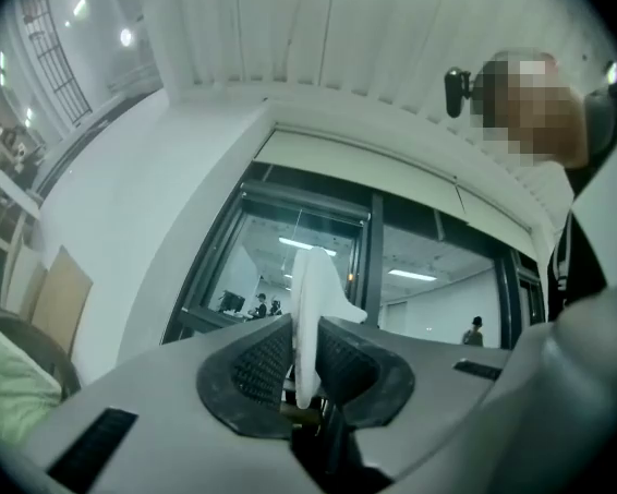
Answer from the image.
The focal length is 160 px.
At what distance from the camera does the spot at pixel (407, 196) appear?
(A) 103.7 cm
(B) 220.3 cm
A
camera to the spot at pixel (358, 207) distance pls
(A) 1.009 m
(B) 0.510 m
A
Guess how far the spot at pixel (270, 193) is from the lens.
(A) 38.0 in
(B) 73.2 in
A
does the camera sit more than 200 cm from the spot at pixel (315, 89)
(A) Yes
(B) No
B
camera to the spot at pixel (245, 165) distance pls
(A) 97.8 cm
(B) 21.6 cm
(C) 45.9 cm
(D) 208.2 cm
A
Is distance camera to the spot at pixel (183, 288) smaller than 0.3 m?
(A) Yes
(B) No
B
